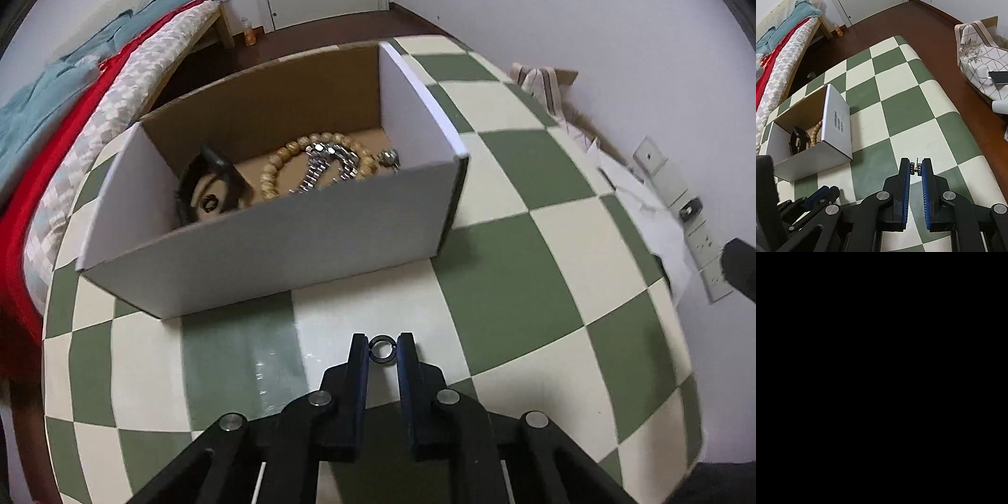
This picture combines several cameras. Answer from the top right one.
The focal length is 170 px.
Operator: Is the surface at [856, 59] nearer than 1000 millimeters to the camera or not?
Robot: Yes
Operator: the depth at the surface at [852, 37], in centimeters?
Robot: 172.0 centimeters
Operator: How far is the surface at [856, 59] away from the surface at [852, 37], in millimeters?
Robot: 1557 millimeters
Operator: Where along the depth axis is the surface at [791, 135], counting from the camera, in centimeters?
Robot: 33.6 centimeters
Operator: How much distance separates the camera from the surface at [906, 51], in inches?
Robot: 14.1 inches
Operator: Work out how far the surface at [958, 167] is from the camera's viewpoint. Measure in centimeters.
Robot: 18.8 centimeters
